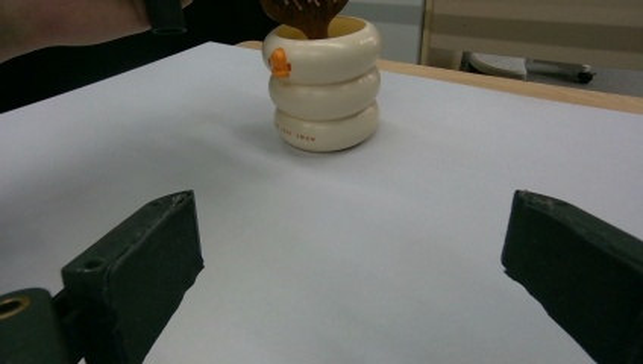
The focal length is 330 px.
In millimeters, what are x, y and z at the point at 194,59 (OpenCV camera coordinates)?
(-217, -210, 566)

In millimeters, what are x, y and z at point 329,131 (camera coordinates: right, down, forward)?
(8, -44, 289)

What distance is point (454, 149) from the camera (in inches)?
11.63

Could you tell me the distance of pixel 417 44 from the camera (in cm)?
142.0

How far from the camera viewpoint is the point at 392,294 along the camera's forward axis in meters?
0.187

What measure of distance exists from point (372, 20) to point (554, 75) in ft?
3.485

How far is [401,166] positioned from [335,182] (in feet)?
0.195

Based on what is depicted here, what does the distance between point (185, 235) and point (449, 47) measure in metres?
1.544

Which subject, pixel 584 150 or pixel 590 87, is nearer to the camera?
pixel 584 150

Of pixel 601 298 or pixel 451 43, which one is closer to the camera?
pixel 601 298

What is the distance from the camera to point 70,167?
0.322 metres

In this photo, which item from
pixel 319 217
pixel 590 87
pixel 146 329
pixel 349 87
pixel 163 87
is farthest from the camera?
pixel 590 87

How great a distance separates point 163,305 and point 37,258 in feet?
0.758

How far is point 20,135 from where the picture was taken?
0.383 meters

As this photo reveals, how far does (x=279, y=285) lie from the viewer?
0.198 meters

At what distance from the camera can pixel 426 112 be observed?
1.160 ft

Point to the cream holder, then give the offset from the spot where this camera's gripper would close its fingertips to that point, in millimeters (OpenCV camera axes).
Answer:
(326,84), offset (-4, -85, 154)

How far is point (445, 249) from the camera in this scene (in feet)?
0.686
